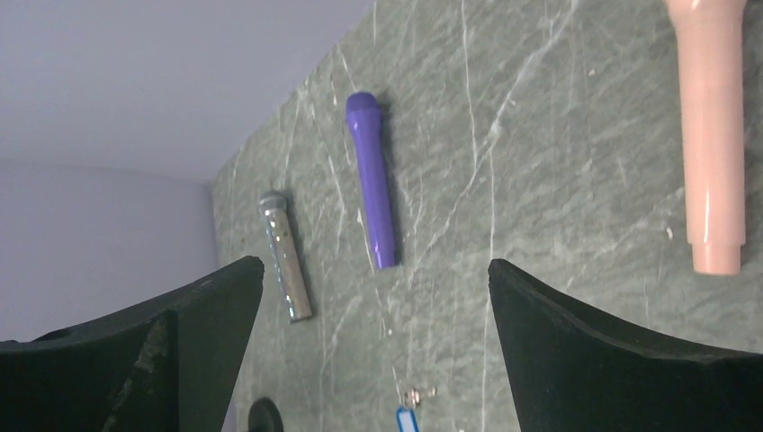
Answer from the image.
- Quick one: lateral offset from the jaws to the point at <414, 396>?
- Maybe 3.7cm right.
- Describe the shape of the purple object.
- A long, slim rod with a rounded head
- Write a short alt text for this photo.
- Several microphone-shaped objects lie on a grey marbled surface, seen between two dark gripper fingers.
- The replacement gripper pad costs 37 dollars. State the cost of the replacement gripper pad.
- 37 dollars
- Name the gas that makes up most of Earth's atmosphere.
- Nitrogen
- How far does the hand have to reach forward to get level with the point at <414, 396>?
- Approximately 5.5cm.
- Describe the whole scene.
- A grey surface with pale marble-like veins holds a purple, a metallic and a peach-coloured object, each shaped like a microphone. Small items, including something blue and white, are partly visible along the bottom edge. Two dark gripper fingers reach in from below, and a plain pale wall is at the upper left.
